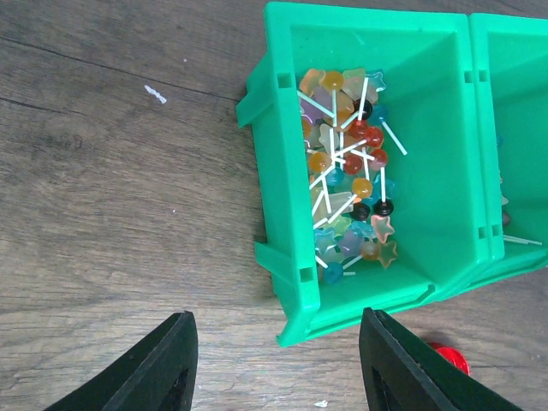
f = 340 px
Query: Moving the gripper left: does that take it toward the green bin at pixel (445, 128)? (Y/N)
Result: N
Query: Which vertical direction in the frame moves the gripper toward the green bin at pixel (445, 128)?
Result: up
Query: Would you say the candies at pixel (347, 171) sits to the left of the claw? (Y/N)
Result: N
